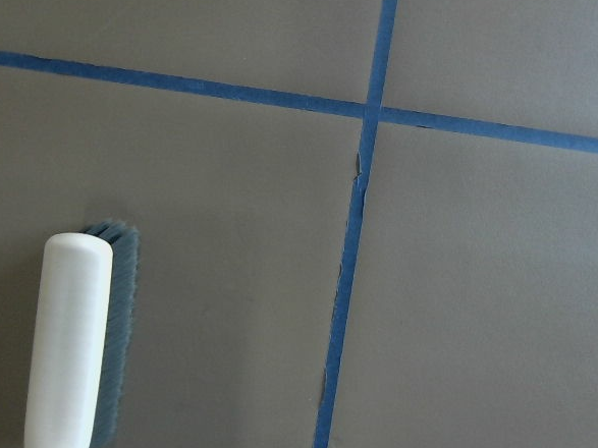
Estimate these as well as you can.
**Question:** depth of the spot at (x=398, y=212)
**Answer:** 12.7 in

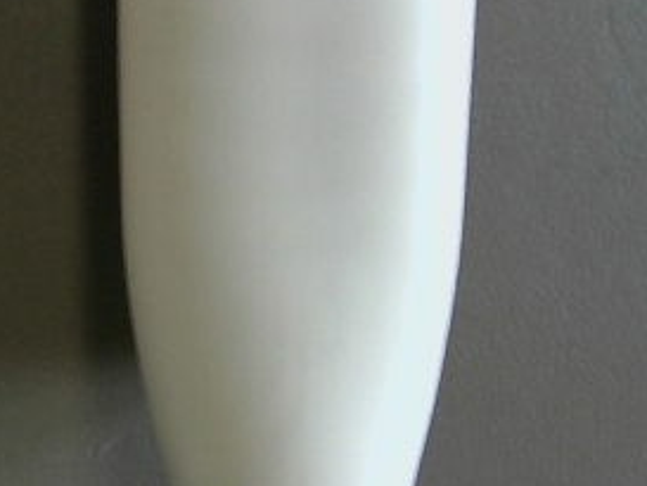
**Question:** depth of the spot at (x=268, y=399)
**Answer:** 4.9 in

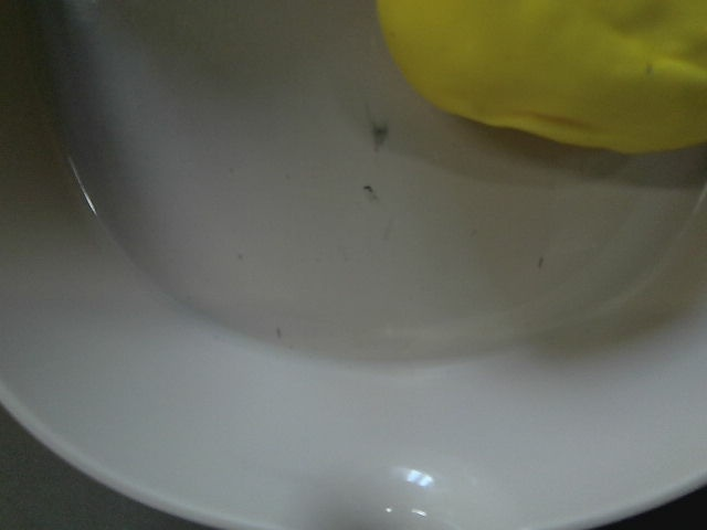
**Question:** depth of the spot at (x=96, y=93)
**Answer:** 5.6 in

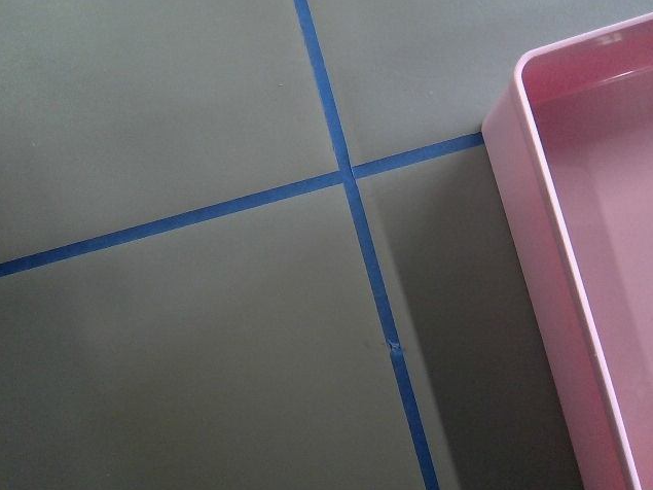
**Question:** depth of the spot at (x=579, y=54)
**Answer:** 11.0 in

